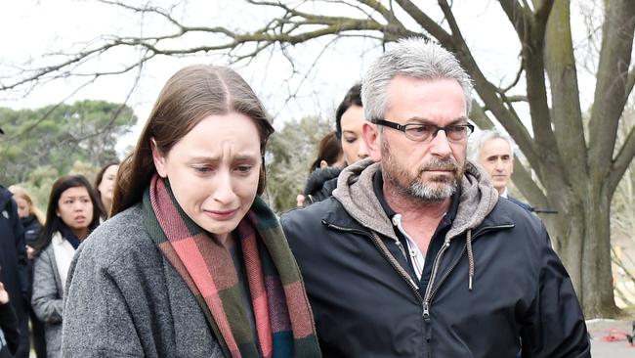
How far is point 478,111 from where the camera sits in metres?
10.4

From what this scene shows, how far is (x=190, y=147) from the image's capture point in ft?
5.96

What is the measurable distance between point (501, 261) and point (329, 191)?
1.22m

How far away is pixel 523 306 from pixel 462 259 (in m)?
0.22

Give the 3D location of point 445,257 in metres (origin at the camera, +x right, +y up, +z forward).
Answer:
(0.38, -0.23, 2.33)

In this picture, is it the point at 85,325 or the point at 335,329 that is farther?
the point at 335,329

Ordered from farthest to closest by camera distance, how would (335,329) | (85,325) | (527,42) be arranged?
(527,42)
(335,329)
(85,325)

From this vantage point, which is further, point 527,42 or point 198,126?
point 527,42

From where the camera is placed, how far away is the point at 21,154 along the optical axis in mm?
13406

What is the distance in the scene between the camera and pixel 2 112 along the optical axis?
63.0 feet

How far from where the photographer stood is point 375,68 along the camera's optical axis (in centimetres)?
255

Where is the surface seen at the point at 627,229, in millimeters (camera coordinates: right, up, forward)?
(8237, -1336, 21094)

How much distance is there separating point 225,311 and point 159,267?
0.18 metres

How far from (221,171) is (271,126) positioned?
226 mm

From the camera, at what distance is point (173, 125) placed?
1841 mm

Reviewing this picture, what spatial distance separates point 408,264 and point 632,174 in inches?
747

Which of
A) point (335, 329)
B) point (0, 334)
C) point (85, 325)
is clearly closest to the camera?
point (85, 325)

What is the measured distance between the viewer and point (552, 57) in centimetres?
1063

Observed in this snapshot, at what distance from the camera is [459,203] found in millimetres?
2475

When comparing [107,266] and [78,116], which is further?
[78,116]

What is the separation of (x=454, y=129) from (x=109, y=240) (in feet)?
3.59

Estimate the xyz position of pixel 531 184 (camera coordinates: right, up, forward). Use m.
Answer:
(2.99, -0.07, 11.07)

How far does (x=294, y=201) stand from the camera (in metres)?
27.0
